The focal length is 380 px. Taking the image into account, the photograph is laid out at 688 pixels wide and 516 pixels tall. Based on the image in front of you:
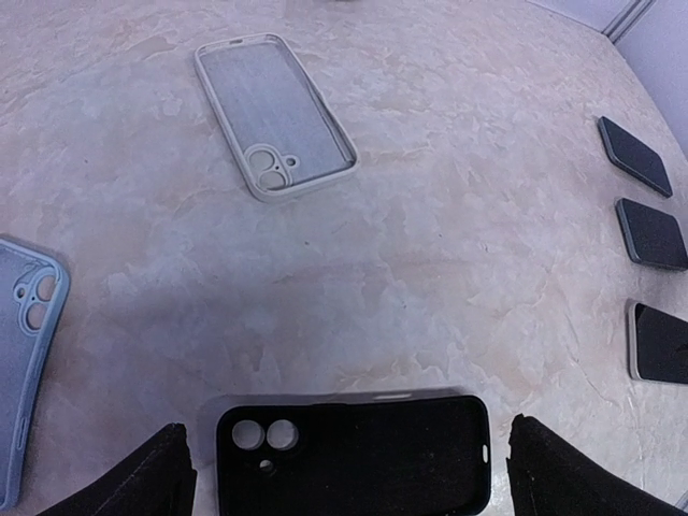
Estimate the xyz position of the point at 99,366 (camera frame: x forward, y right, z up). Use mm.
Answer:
(168, -131, -57)

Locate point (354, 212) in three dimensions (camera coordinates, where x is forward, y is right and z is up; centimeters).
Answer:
(23.9, 0.6, 2.9)

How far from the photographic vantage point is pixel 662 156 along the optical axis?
41.6 centimetres

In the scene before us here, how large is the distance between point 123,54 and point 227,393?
27.2 cm

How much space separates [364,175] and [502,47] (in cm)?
28.6

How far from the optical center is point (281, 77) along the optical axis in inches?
10.32

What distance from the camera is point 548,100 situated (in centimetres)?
35.7

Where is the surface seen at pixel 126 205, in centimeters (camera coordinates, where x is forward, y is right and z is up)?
(20.2, -13.2, 3.2)

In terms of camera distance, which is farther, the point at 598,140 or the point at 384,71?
the point at 598,140

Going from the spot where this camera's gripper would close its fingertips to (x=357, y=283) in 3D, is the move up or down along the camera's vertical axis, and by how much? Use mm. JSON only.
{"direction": "up", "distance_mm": 36}

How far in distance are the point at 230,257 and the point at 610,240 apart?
330 millimetres

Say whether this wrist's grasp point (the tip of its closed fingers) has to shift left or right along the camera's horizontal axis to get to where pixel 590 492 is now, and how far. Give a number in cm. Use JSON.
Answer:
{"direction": "right", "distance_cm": 4.7}

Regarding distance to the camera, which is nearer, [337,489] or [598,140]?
[337,489]

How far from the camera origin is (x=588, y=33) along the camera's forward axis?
0.51 meters

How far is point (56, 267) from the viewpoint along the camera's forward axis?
0.17 metres

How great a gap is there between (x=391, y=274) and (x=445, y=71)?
219 millimetres

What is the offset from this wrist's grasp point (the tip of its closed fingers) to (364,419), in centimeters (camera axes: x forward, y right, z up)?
(9.6, 0.9, -3.5)

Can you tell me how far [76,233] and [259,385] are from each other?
0.14 metres

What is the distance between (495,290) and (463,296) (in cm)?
2.7

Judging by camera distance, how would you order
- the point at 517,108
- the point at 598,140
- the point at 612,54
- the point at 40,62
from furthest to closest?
the point at 612,54, the point at 598,140, the point at 517,108, the point at 40,62

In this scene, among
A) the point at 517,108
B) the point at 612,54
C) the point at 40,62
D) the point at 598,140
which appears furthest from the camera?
the point at 612,54

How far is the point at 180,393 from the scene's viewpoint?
17.5 centimetres

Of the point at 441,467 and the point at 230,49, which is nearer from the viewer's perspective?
the point at 441,467

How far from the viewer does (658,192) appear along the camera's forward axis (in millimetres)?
368

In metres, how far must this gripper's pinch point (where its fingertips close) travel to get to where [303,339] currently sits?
0.11

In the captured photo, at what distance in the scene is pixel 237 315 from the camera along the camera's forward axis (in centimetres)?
19.8

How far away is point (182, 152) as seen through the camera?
224mm
